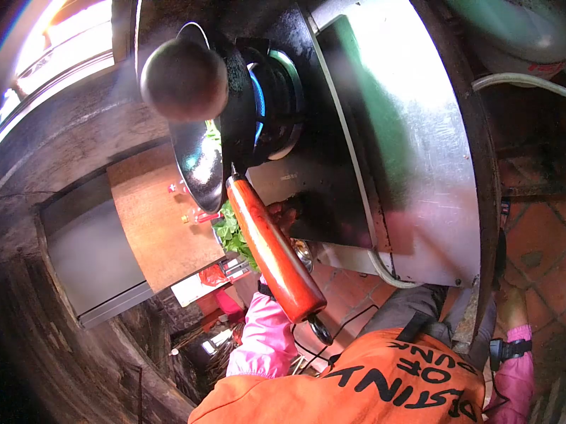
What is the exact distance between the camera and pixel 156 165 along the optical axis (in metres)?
0.898

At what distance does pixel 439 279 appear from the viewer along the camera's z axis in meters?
0.322

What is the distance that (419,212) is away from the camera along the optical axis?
317 millimetres

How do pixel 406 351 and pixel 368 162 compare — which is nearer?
pixel 406 351

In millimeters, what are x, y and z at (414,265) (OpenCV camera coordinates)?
(256, 107, 363)

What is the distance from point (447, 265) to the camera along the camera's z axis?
0.977 ft

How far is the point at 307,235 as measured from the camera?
21.16 inches

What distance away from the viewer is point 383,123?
0.314m

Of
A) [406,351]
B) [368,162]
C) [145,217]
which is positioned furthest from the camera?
[145,217]

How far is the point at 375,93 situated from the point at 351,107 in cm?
6.7

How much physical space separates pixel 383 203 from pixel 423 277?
0.174 m

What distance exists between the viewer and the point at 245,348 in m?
0.323

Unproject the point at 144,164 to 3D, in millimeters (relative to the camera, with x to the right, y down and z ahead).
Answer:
(-667, -222, 859)

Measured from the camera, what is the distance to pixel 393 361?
0.197 meters

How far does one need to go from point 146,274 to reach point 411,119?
1.099 meters

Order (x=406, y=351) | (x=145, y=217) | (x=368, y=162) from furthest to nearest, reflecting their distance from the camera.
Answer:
(x=145, y=217), (x=368, y=162), (x=406, y=351)

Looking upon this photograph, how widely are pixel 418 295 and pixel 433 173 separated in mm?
403

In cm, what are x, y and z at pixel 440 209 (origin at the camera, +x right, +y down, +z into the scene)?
(24.9, -0.4, 28.1)

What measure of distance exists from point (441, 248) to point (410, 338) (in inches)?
8.72

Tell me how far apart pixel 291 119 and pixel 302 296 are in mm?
309

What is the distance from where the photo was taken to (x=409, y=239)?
35.2 centimetres
